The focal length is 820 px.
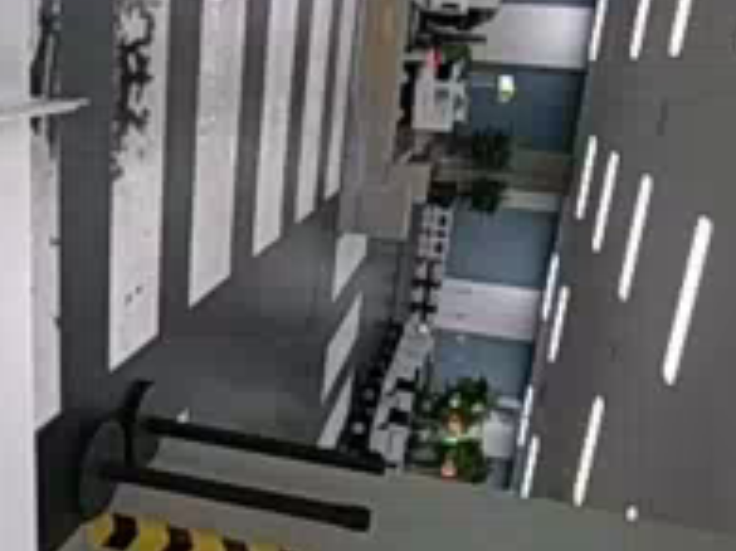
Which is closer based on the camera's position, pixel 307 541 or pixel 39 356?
pixel 39 356

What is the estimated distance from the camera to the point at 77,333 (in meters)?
2.290

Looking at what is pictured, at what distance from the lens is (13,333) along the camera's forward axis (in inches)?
21.96

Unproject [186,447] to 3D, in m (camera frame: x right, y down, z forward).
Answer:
(-0.730, 0.690, 3.194)

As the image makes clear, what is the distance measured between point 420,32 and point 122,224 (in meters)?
7.761

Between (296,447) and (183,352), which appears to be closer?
(296,447)

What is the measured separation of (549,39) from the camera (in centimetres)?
1454.0

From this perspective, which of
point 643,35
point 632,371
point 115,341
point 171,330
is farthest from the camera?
point 643,35

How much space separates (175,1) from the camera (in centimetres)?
270.1

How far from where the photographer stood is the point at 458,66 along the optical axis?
946.6cm

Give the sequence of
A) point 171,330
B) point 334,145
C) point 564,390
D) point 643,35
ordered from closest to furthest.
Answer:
1. point 171,330
2. point 334,145
3. point 643,35
4. point 564,390

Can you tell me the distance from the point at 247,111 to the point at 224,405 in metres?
1.440

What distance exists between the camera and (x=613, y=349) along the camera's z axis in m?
8.719

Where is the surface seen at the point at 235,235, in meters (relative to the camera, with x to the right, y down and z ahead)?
(-0.626, -0.185, 3.799)

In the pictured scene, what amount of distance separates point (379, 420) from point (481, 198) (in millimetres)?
6143

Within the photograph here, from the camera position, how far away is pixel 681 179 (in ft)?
23.665

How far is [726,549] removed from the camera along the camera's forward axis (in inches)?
116.76

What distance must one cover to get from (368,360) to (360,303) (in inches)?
79.22

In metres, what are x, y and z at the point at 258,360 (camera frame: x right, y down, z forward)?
(-0.634, 0.486, 4.625)

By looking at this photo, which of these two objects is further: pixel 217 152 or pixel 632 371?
pixel 632 371

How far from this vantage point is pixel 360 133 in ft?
22.215

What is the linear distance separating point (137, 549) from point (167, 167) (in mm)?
1294

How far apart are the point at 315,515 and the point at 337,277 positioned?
4727 millimetres
